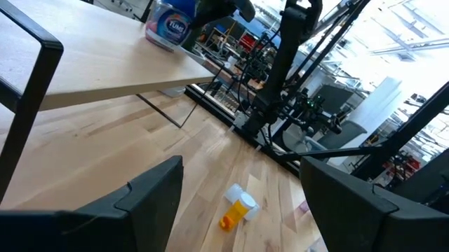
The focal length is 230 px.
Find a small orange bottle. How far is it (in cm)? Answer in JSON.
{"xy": [243, 205], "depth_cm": 32.5}
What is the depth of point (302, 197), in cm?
63.9
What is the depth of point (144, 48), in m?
0.32
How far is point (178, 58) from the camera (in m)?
0.40
